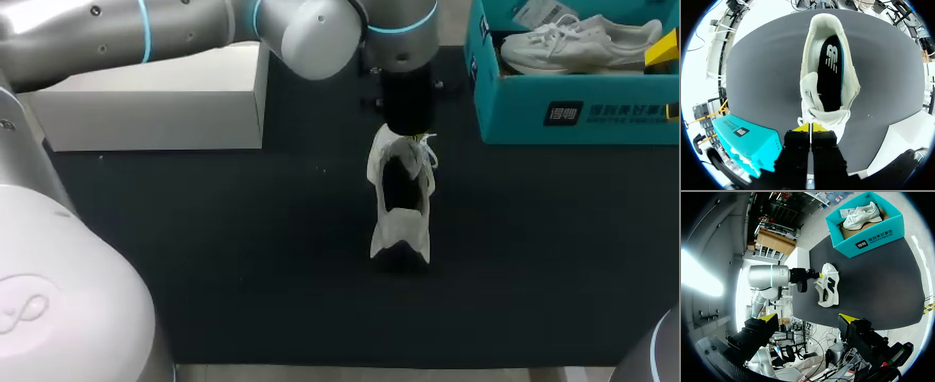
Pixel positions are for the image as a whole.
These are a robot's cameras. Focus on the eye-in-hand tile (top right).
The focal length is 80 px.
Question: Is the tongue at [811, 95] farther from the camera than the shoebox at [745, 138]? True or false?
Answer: false

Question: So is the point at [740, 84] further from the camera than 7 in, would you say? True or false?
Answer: true

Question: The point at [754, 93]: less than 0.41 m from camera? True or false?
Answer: true

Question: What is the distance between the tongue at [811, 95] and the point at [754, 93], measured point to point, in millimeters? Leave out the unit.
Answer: 236

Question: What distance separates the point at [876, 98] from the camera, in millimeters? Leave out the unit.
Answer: 183

